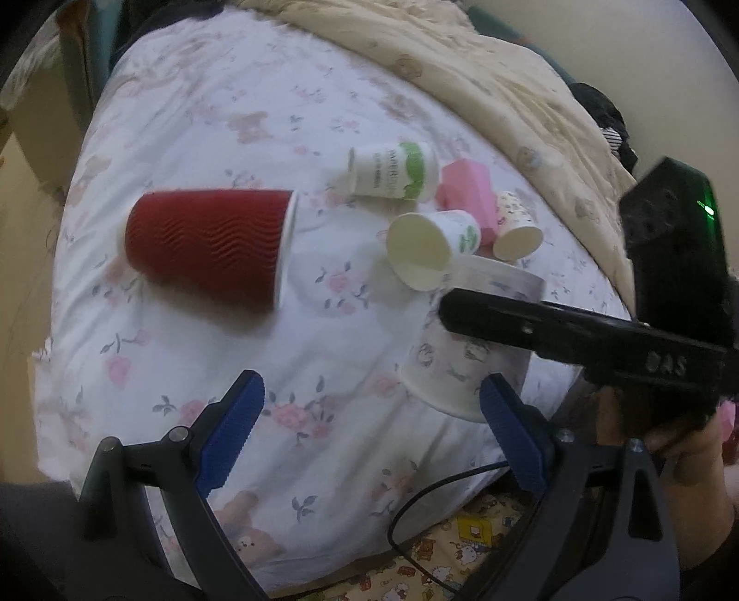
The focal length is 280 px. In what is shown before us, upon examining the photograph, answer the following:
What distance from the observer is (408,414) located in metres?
0.217

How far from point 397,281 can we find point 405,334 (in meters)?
0.052

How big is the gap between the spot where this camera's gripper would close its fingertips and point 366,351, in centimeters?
10.2

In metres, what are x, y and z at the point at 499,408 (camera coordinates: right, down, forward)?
(0.047, 0.041, 0.092)

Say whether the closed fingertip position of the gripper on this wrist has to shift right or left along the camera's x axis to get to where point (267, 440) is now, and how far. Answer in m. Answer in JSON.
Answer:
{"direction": "left", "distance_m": 0.070}

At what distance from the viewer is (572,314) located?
0.087 m

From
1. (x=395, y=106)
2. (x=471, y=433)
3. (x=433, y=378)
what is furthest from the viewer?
(x=395, y=106)

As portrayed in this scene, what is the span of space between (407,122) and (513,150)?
205 millimetres

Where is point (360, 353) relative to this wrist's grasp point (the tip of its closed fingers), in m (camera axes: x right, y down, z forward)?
(-0.008, 0.011, 0.099)

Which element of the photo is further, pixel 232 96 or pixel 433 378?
pixel 232 96

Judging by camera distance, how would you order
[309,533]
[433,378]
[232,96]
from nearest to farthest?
[433,378] → [309,533] → [232,96]

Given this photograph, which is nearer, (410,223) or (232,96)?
(410,223)

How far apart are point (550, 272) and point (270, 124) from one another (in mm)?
434

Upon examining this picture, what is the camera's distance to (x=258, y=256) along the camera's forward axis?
0.501 feet

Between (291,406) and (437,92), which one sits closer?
(291,406)

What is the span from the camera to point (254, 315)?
0.204 meters

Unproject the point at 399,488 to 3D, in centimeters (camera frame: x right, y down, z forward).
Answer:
(2.1, 14.5, 18.0)

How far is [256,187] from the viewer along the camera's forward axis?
0.813 ft

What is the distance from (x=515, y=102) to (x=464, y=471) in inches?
28.33

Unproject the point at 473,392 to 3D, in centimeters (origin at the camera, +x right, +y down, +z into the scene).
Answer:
(4.4, 4.1, 11.3)

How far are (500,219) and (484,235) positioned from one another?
36 millimetres

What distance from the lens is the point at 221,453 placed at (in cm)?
7.2

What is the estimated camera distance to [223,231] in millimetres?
148

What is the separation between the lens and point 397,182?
26.5cm

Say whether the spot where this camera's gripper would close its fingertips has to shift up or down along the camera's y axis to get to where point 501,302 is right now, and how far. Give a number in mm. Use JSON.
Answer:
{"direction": "up", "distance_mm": 33}

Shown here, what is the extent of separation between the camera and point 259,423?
17.2 cm

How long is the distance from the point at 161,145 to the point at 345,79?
323mm
